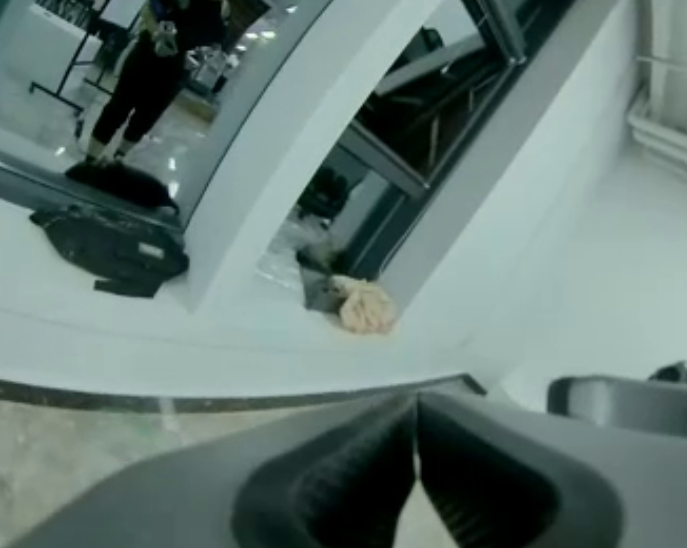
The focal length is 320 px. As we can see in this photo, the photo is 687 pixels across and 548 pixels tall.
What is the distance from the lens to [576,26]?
2.959 feet

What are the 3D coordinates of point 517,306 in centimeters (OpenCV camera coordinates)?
(130.4, 27.5, 217.8)

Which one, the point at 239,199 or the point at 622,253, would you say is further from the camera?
the point at 622,253

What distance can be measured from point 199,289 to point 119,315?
196 millimetres

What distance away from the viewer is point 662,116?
137.9 centimetres

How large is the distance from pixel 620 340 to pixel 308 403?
213.8cm

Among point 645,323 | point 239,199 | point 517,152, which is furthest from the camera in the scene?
point 645,323

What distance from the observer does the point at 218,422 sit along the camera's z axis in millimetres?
1007

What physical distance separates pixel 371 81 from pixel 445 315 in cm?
121.5

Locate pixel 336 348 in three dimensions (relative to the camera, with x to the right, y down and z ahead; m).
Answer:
(-0.030, 0.277, 1.176)

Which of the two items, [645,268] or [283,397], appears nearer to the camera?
[283,397]

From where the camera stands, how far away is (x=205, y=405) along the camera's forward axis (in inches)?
38.26

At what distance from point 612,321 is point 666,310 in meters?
0.418

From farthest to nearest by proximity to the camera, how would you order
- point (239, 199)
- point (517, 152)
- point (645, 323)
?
point (645, 323) → point (517, 152) → point (239, 199)

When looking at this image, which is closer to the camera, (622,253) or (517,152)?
(517,152)

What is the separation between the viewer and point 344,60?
1.946ft

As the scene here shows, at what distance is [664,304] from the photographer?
155.6 centimetres

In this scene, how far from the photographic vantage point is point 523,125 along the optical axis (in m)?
1.044

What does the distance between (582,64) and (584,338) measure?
73.49 inches

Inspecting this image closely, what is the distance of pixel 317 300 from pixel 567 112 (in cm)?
134.1

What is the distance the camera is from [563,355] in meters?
1.985

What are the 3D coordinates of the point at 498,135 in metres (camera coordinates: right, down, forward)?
(0.624, -0.564, 1.113)

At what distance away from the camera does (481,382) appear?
2.329 m
